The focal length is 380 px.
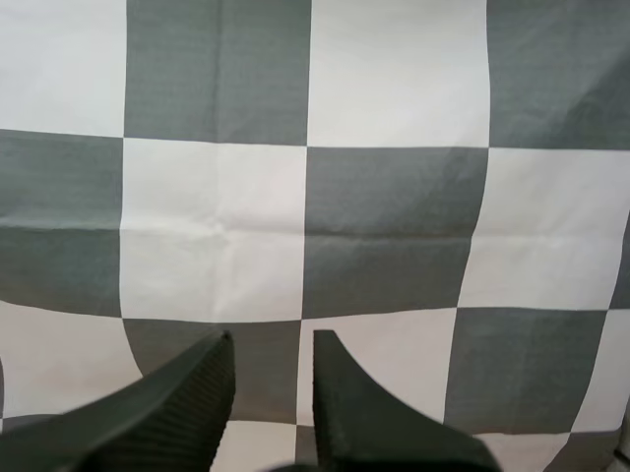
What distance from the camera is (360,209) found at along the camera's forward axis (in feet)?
1.066

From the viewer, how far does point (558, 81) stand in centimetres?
31.9

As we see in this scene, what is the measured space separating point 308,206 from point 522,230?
198 mm

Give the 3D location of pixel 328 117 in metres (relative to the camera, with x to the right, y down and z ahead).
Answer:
(0.009, -0.101, 0.313)

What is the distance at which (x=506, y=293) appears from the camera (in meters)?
0.371

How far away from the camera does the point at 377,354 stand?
0.381m

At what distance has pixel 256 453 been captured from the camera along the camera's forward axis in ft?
1.431

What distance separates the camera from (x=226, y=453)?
43.3 cm

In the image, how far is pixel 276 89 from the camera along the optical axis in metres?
0.311

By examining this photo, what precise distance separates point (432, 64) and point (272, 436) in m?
0.414

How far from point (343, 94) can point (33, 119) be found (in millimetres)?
245

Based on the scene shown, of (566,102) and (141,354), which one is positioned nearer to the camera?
(566,102)

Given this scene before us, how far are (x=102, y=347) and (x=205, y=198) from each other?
0.188m

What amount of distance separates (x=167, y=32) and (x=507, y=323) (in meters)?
0.407

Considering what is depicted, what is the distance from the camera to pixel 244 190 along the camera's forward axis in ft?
1.038

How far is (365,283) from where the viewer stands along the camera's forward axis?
1.139 feet

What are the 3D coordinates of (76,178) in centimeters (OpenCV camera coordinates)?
(-19.4, -5.0, 30.5)

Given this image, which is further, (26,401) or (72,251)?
(26,401)

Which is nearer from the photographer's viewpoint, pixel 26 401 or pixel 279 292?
pixel 279 292

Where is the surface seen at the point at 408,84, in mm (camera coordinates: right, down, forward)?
(74, -128, 312)

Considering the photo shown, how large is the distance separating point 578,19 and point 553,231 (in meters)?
0.180
